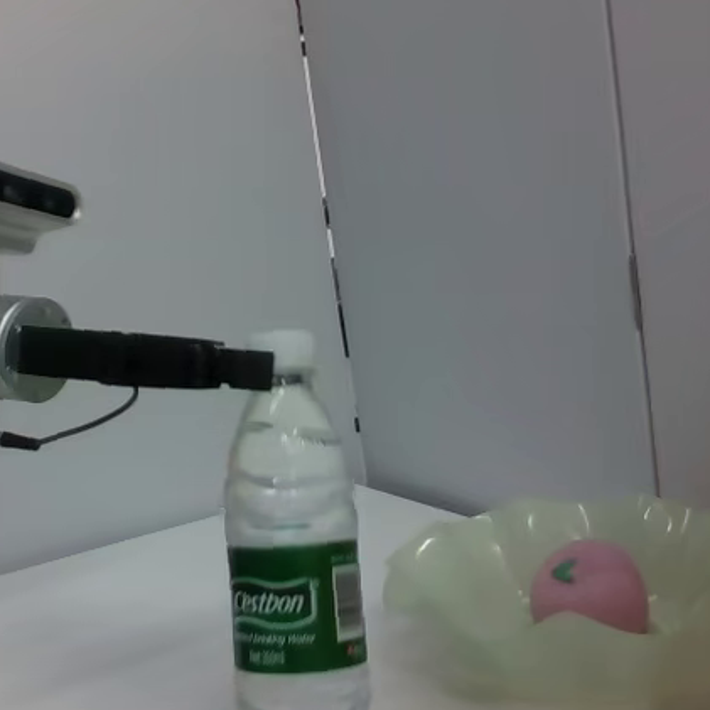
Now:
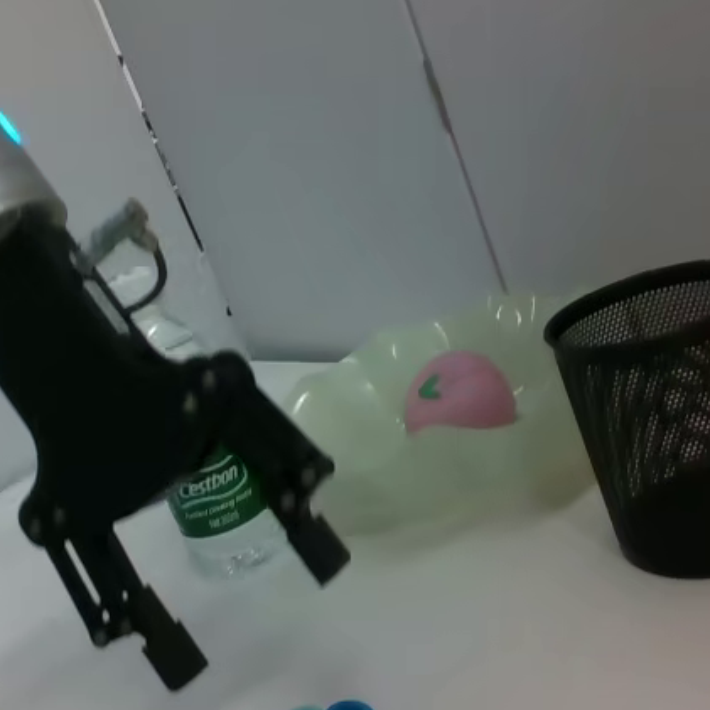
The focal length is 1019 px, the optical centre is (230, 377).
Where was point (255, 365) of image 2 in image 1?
[374, 492]
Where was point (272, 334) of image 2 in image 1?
[399, 468]
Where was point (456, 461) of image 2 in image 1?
[582, 654]
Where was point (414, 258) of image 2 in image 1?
[569, 435]
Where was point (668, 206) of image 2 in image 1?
out of view
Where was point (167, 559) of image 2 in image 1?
hidden
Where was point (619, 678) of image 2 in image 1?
out of view
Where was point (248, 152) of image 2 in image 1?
[425, 290]
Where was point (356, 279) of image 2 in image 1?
[503, 438]
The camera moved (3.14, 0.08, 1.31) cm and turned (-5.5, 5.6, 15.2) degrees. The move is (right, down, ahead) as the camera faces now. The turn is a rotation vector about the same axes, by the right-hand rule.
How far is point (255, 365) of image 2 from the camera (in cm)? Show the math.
Same point in image 1: (374, 492)
Lens distortion: small
Corrected for the turn = (374, 492) rotated by (5.5, -5.6, -15.2) degrees = (286, 366)
Parallax in x = 286 − 255 = 31 px
Pixels from centre = 286 − 230 = 56 px
Depth = (focal length × move right − pixels from centre × move ahead) / parallax = (1019 × 3.14 − 56 × 1.31) / 31 = (3199.66 − 73.36) / 31 = 3126.3 / 31 = 100.8 cm
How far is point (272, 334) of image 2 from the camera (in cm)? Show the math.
Same point in image 1: (399, 468)
Lens distortion: small
Corrected for the turn = (399, 468) rotated by (5.5, -5.6, -15.2) degrees = (304, 337)
Parallax in x = 304 − 272 = 32 px
Pixels from centre = 304 − 230 = 74 px
Depth = (focal length × move right − pixels from centre × move ahead) / parallax = (1019 × 3.14 − 74 × 1.31) / 32 = (3199.66 − 96.94) / 32 = 3102.72 / 32 = 97.0 cm
